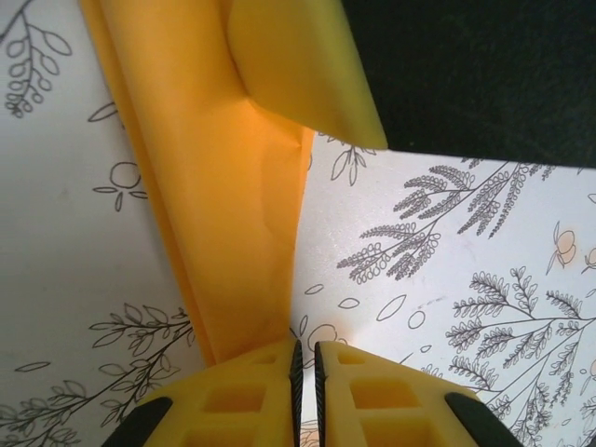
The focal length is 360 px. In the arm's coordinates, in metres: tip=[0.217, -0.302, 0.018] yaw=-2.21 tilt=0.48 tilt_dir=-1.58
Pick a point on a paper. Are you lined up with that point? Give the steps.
Paper: at (84, 260)
Spot straight below the gripper: (300, 348)
Gap right in the picture ≈ -0.048 m
Gap up in the picture ≈ 0.030 m
Picture right, in the arm's axes = (cos(yaw), sin(yaw)) = (cos(-2.21), sin(-2.21)) = (-0.597, -0.803)
Picture up, in the arm's axes = (-sin(yaw), cos(yaw)) = (0.803, -0.597)
Move = gap right · picture right + gap up · picture up = -0.048 · (-0.597, -0.803) + 0.030 · (0.803, -0.597) = (0.053, 0.021) m
New position = tip + move = (0.217, -0.302) + (0.053, 0.021) = (0.270, -0.281) m
Distance to move = √(0.053² + 0.021²) = 0.057 m
Lined up (within 0.02 m)? 0.057 ≥ 0.02, so no
